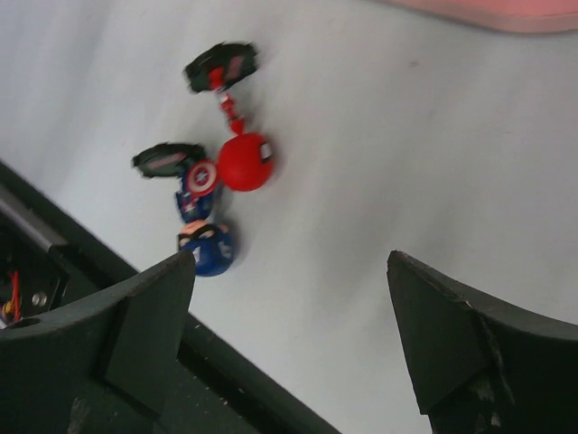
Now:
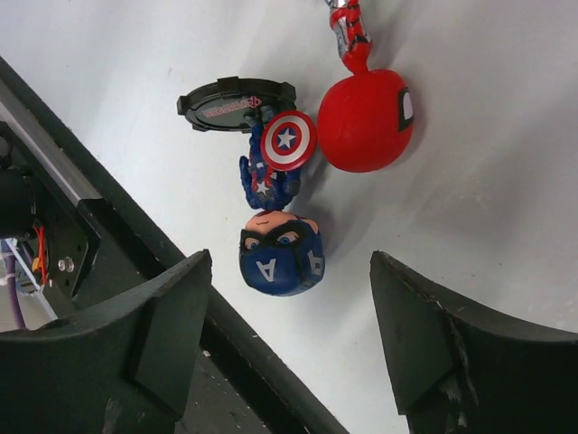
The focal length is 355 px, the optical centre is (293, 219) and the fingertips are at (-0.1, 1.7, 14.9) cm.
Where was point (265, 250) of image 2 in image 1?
[192, 242]
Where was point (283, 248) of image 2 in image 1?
[204, 240]
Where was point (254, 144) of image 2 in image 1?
[182, 182]
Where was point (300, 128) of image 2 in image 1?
[209, 169]
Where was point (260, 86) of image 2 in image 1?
[183, 146]
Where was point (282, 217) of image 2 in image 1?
[202, 223]
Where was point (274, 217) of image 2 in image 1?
[197, 223]
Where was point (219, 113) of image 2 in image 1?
[160, 165]
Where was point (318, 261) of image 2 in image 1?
[227, 248]
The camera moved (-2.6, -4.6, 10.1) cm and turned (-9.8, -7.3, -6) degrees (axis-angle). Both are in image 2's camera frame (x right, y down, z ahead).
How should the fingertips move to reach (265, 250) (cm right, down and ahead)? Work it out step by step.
In image 1: (192, 242)
Lens distortion: small
With the camera's turn undone = (192, 242) rotated by (9.8, 7.3, 6) degrees = (240, 173)
Parallax in y = 173 - 250 = -77 px
Pixels from centre = 173 - 219 = -46 px
Depth = (focal length * move down - pixels from centre * move ahead) / parallax = (355 * (-4.6) - (-46) * 10.1) / (-77) = (-1633 - (-464.6)) / (-77) = -1168.4 / (-77) = 15.2 cm
Right of the camera = (x - centre x) * depth / focal length = (265 - 293) * 15.2 / 355 = -1.2 cm
Down from the camera = (y - centre y) * depth / focal length = (250 - 219) * 15.2 / 355 = 1.3 cm
From the fingertips = (right, down, depth) - fingertips = (-1.2, 1.3, 15.2) - (-0.1, 1.7, 14.9) = (-1.1, -0.4, 0.3) cm
Would closing now pinch that exact spot? yes
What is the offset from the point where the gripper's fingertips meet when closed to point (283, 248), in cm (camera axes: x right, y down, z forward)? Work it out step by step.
In image 1: (204, 240)
Lens distortion: small
With the camera's turn undone = (204, 240) rotated by (9.8, 7.3, 6) degrees = (252, 172)
Parallax in y = 172 - 248 = -76 px
Pixels from centre = 172 - 219 = -47 px
Depth = (focal length * move down - pixels from centre * move ahead) / parallax = (355 * (-4.6) - (-47) * 10.1) / (-76) = (-1633 - (-474.7)) / (-76) = -1158.3 / (-76) = 15.2 cm
Right of the camera = (x - centre x) * depth / focal length = (283 - 293) * 15.2 / 355 = -0.4 cm
Down from the camera = (y - centre y) * depth / focal length = (248 - 219) * 15.2 / 355 = 1.2 cm
From the fingertips = (right, down, depth) - fingertips = (-0.4, 1.2, 15.2) - (-0.1, 1.7, 14.9) = (-0.3, -0.5, 0.3) cm
Would closing now pinch that exact spot? maybe
